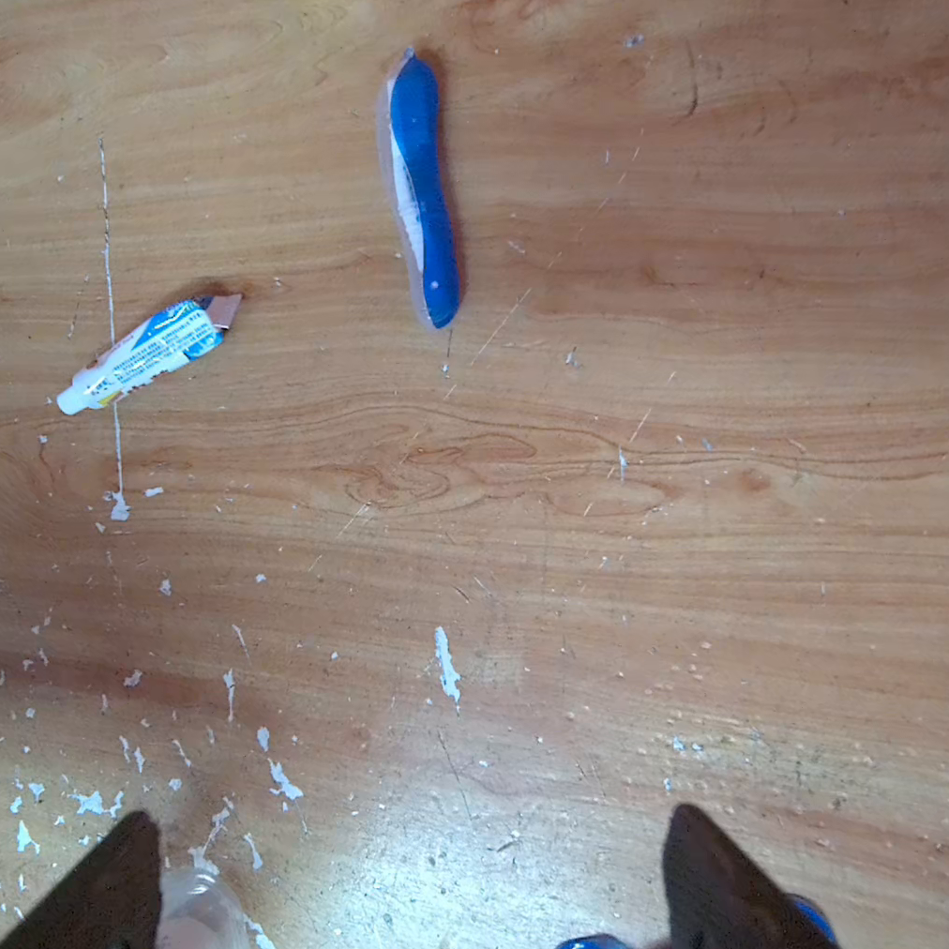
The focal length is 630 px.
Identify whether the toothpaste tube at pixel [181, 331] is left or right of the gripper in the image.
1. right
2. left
2.
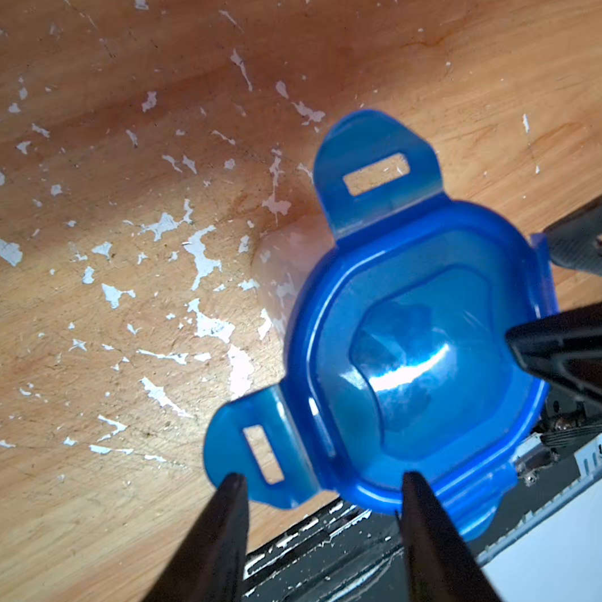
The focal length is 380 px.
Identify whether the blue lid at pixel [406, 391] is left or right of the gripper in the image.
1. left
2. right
2.
